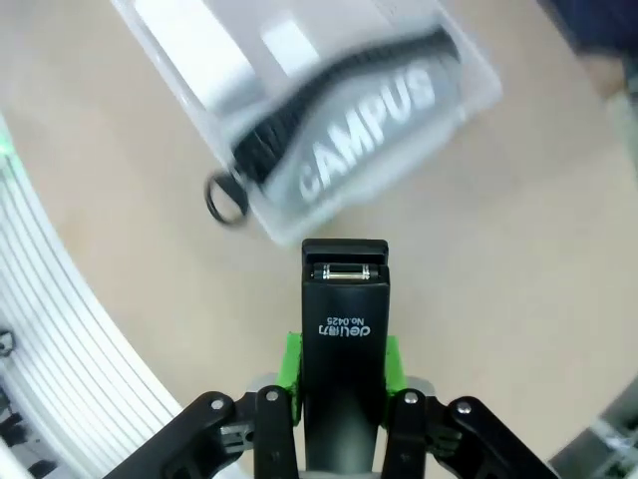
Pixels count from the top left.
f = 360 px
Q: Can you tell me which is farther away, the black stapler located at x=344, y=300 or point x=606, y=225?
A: point x=606, y=225
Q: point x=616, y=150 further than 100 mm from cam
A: yes
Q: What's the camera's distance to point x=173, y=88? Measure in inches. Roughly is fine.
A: 13
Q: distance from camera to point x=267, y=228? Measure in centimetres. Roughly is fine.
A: 32
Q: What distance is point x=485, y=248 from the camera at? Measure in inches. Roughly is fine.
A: 12
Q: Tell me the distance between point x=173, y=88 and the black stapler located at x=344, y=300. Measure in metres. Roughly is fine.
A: 0.31
